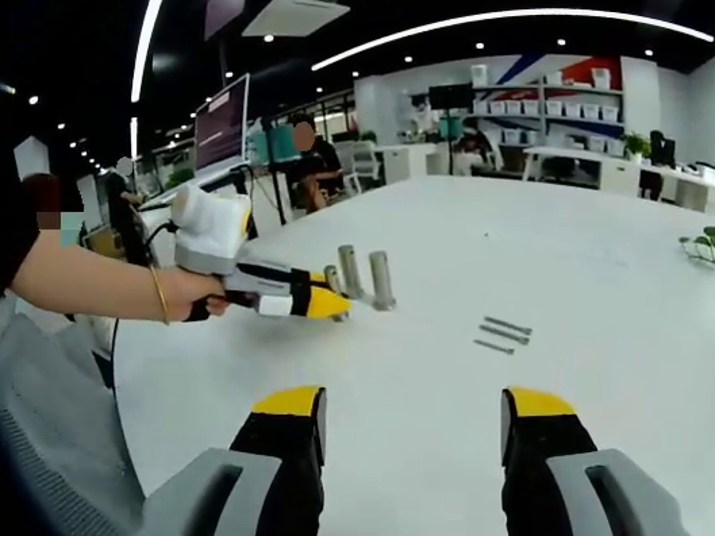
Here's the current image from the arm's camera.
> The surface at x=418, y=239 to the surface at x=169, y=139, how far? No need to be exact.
579 centimetres
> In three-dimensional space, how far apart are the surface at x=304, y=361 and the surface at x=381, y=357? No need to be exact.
7 centimetres
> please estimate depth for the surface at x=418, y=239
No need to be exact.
49 centimetres
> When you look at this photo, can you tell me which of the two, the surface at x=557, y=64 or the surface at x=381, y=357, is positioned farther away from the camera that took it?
the surface at x=557, y=64
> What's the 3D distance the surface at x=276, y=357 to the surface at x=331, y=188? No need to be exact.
238 centimetres
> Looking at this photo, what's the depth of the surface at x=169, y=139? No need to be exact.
420 centimetres
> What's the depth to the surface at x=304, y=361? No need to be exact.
26 centimetres
